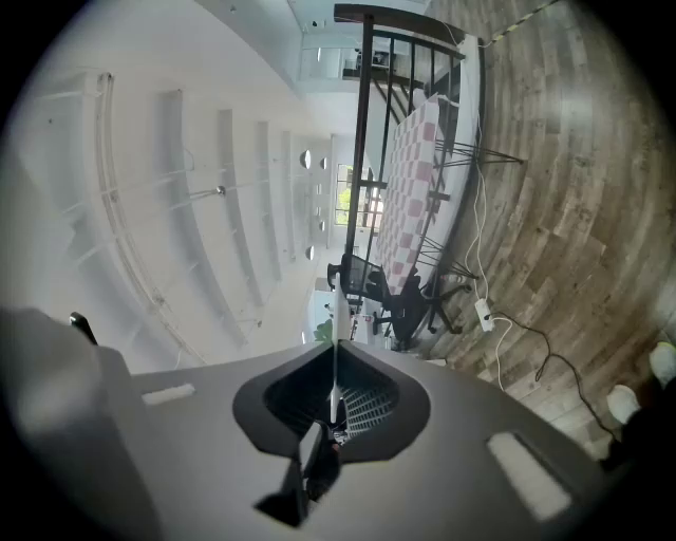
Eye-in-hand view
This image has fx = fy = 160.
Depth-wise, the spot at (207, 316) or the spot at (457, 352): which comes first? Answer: The spot at (457, 352) is nearer.
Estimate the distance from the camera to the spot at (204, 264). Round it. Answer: Depth: 288 cm.
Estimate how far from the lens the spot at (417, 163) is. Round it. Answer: Estimated at 67 cm.
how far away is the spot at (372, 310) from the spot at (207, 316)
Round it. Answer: Best guess: 370 cm.
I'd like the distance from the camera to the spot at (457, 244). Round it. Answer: Roughly 136 cm.
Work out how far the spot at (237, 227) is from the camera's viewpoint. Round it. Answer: 396 cm.
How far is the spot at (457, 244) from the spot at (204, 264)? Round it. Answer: Straight line: 437 cm.
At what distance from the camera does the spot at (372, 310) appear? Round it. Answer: I'd say 178 cm.
